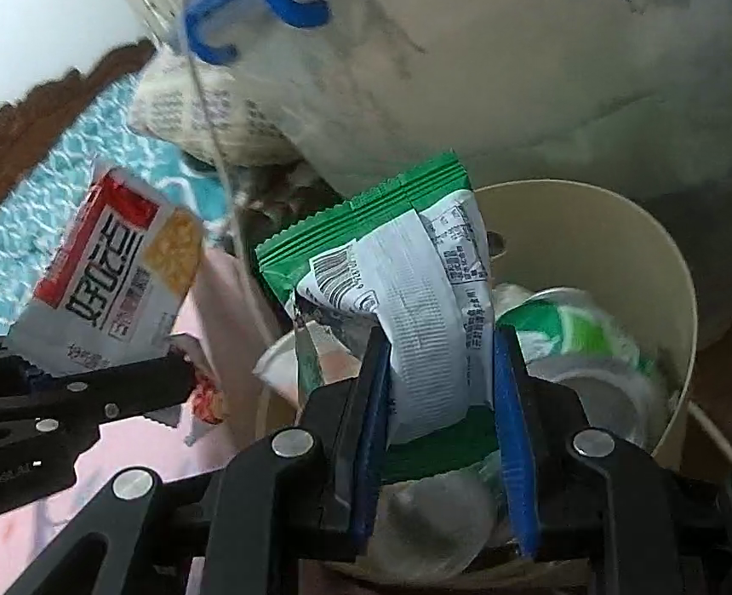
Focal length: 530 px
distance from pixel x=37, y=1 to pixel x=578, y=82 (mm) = 2565
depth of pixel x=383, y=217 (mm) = 146
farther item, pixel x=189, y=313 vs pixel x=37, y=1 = pixel x=37, y=1
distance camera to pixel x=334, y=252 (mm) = 138
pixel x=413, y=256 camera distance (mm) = 127
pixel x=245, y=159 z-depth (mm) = 555
